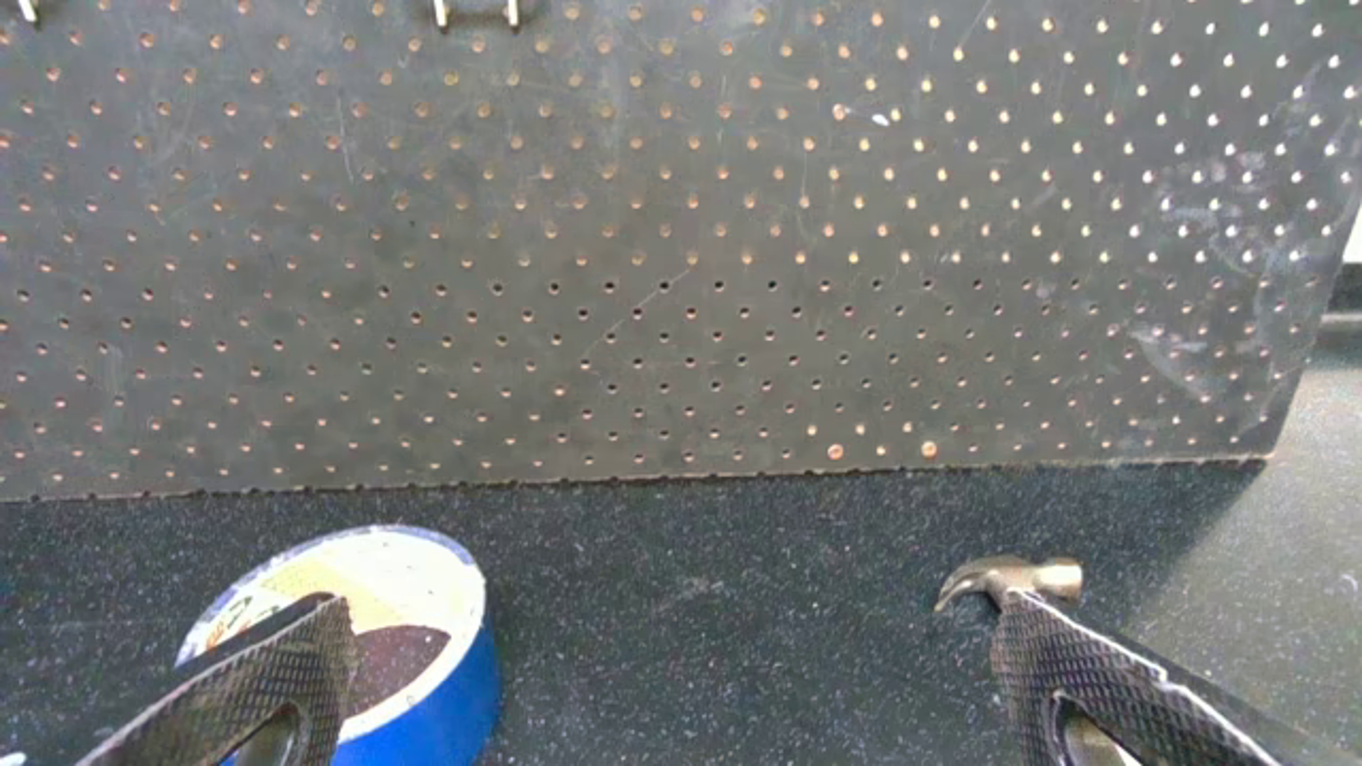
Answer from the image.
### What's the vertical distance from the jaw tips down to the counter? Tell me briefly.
The tips are 0.158 metres up.

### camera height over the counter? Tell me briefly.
It's 0.232 metres up.

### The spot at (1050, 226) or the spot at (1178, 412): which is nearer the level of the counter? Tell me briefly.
It's the spot at (1178, 412).

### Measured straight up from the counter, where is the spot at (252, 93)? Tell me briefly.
It's 0.199 metres up.

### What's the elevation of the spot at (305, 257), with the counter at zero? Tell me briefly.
Its height is 0.128 metres.

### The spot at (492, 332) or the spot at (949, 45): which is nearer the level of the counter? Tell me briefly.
It's the spot at (492, 332).

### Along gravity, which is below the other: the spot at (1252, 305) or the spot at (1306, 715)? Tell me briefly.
It's the spot at (1306, 715).

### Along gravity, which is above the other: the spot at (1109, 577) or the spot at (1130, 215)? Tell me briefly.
It's the spot at (1130, 215).

